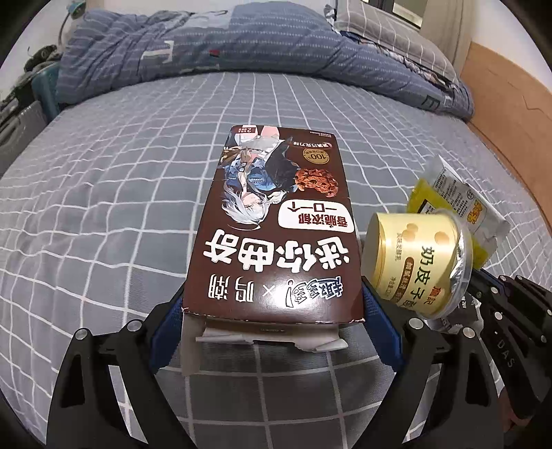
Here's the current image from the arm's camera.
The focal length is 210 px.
- What is the Euclidean distance between the yellow yogurt cup located at [414, 263] and the brown cookie box located at [276, 227]? (Unit: mm) Just the number.
= 88
- For my lab report, what is the width of the brown cookie box? (Unit: mm) Just the number.
= 89
